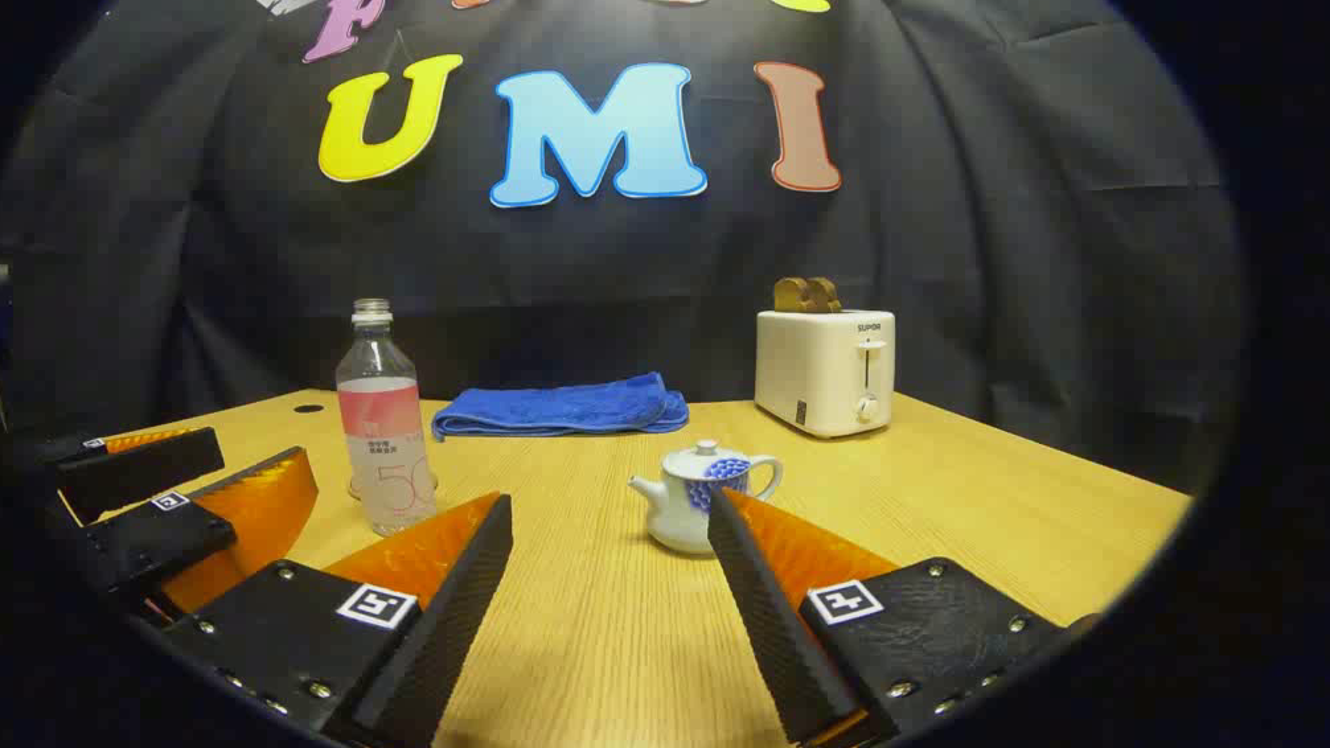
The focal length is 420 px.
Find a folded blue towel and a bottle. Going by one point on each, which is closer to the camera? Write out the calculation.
Folded blue towel: pixel (558, 409), depth: about 57.5 cm
Bottle: pixel (384, 418), depth: about 24.3 cm
Comparison: 24.3 < 57.5
Closer to the camera: bottle
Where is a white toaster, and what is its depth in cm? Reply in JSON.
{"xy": [826, 368], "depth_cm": 44.0}
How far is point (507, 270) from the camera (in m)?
0.670
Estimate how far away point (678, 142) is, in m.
0.651
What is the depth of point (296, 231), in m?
0.637
